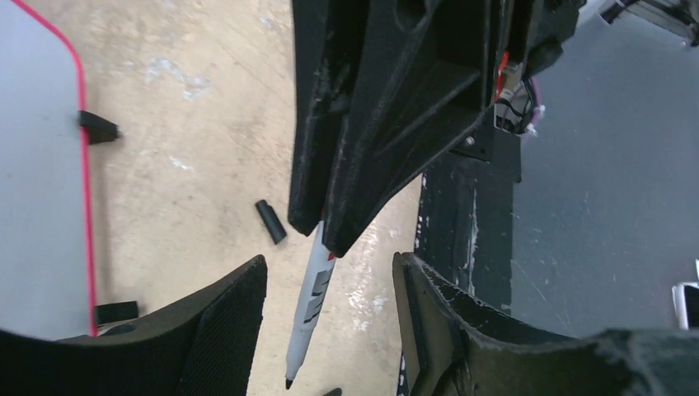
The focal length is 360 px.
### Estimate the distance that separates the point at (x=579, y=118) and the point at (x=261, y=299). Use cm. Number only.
52.4

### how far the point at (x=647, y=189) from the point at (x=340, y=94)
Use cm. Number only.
55.6

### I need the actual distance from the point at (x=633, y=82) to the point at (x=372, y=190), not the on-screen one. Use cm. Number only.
64.4

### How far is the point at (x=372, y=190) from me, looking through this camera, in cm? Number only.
12.1

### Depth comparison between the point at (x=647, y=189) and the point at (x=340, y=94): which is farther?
point at (x=647, y=189)

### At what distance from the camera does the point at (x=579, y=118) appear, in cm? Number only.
49.0

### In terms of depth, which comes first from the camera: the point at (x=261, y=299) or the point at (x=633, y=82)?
point at (x=261, y=299)

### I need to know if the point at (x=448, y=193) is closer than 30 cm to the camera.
Nope

